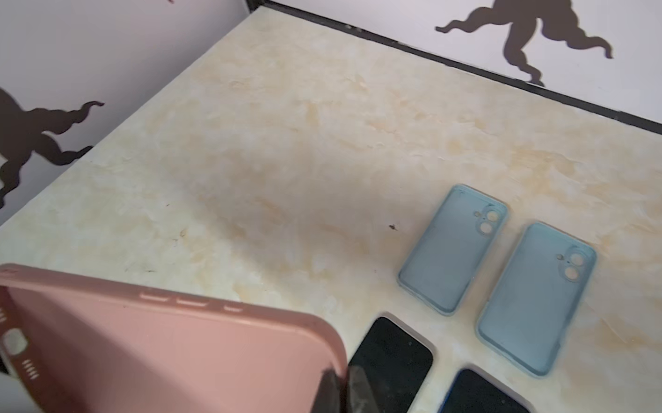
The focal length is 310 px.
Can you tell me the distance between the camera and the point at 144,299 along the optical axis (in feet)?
0.35

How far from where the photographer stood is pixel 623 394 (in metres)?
0.28

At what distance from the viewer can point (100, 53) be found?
23.43 inches

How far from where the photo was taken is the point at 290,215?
0.44m

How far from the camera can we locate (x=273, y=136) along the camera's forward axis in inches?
20.36

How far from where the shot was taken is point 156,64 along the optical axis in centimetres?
67.7

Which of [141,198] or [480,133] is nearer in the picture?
[480,133]

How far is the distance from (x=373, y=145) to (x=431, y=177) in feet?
0.33

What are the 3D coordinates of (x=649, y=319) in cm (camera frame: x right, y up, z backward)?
(31.6, -10.5, -30.1)

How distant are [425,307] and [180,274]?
314mm

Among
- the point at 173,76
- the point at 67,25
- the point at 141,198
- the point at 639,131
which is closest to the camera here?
the point at 639,131

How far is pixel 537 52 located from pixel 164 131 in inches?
24.60

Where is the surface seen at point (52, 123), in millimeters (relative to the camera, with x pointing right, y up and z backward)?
(-502, 140, -586)

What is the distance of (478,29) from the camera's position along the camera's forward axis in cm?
49.7

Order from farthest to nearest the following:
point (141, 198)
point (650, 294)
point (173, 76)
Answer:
point (173, 76), point (141, 198), point (650, 294)

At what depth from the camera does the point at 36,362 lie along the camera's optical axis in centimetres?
14.1

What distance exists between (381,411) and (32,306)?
0.28 meters

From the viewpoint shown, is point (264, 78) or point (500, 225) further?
point (264, 78)

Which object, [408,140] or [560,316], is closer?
[560,316]

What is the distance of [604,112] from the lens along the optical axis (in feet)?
1.45

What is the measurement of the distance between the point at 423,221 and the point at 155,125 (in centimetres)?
50.0

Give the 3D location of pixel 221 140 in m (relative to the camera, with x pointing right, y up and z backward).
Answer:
(-0.182, 0.103, -0.534)

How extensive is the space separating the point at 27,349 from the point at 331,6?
2.263ft
